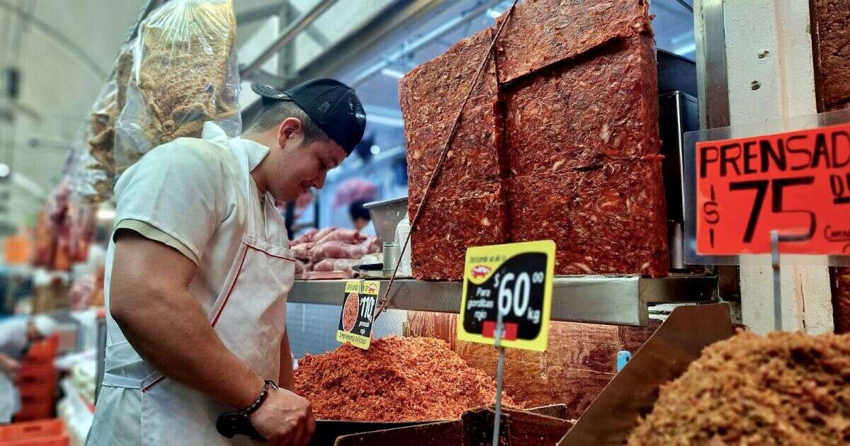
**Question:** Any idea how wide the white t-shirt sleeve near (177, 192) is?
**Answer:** About 25.0 cm

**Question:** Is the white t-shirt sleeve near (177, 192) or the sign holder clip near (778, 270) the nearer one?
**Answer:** The sign holder clip

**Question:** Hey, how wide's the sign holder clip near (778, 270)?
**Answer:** About 1.1 cm

